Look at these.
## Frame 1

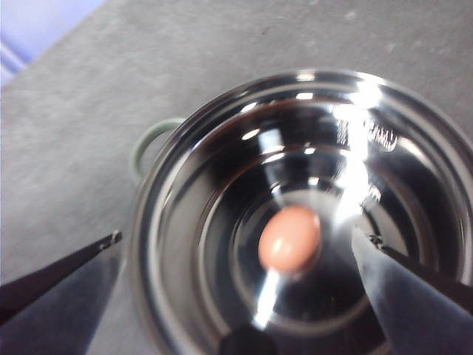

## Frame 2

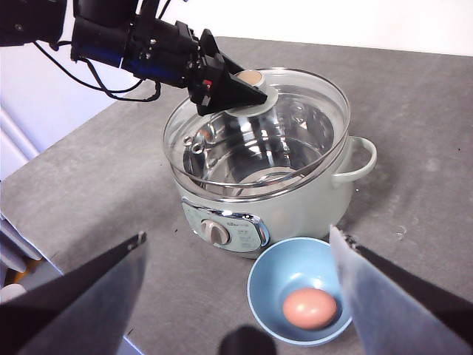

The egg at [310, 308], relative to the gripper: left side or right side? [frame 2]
right

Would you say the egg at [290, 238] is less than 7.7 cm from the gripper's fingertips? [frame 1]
No.

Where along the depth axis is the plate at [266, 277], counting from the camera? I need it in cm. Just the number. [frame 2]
40.0

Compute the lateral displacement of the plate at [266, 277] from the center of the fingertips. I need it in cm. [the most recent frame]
right by 3.0

